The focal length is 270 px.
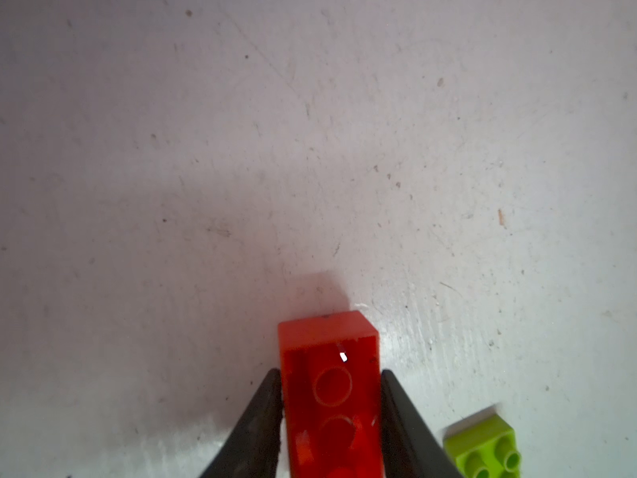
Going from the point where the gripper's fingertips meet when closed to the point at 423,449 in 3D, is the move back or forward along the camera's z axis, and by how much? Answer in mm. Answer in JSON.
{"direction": "back", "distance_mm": 34}

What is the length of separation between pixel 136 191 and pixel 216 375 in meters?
0.067

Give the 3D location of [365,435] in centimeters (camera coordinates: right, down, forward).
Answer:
(1.5, 5.7, 8.3)

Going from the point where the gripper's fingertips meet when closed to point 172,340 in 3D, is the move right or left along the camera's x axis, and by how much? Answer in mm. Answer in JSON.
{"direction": "left", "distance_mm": 55}

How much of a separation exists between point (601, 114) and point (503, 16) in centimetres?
6.9

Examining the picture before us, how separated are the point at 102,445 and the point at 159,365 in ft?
0.101

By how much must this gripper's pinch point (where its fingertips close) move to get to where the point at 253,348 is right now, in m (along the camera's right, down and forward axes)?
(-0.028, -0.011, 0.008)

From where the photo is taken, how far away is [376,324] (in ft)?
0.366

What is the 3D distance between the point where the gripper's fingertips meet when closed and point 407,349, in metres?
0.041

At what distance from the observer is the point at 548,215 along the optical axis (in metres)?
0.122

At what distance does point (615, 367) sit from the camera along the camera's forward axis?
0.140 m

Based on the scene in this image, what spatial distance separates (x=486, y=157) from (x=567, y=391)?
0.124 meters

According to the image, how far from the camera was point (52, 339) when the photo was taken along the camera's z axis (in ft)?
0.297

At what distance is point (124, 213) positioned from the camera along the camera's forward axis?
90mm

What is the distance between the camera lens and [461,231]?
11.4 centimetres

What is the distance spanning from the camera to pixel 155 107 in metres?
0.089

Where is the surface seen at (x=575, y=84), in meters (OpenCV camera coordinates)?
(0.119, -0.067, 0.118)

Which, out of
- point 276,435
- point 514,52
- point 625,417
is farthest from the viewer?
point 625,417

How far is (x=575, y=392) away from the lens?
0.137 m

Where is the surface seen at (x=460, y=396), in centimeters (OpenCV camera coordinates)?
(6.7, 6.9, 12.3)

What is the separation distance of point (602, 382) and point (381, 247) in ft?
0.491

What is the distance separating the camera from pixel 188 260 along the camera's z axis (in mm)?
95

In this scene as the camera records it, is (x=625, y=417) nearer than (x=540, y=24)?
No

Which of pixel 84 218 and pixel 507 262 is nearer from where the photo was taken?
pixel 84 218

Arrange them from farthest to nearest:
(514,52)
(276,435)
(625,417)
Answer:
(625,417), (514,52), (276,435)

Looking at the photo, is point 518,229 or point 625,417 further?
point 625,417

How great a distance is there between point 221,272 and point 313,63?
7.8cm
